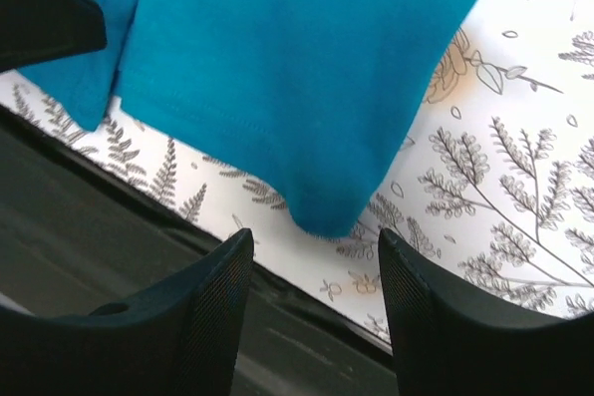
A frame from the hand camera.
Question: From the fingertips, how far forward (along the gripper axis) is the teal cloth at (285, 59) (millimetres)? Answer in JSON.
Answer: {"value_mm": 48}

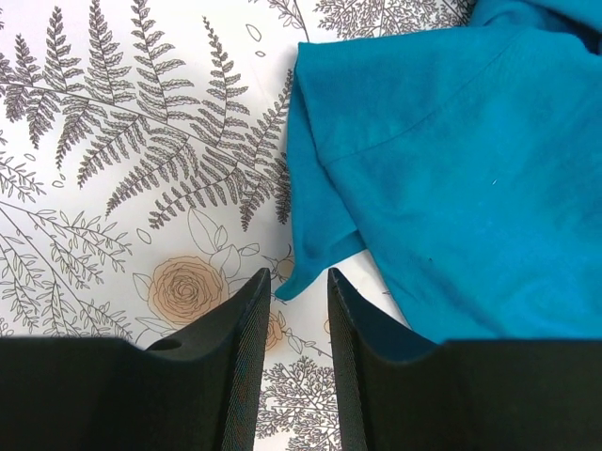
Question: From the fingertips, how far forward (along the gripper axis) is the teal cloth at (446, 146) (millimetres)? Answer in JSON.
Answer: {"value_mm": 49}

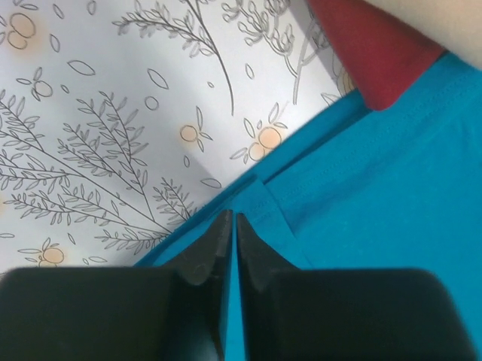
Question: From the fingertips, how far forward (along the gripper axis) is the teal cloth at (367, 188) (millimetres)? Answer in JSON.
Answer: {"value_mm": 29}

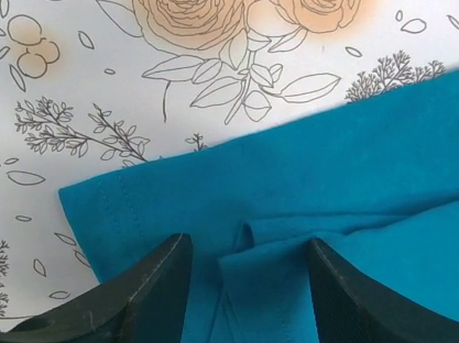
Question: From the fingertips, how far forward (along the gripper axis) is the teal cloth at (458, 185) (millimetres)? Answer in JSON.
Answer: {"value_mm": 23}

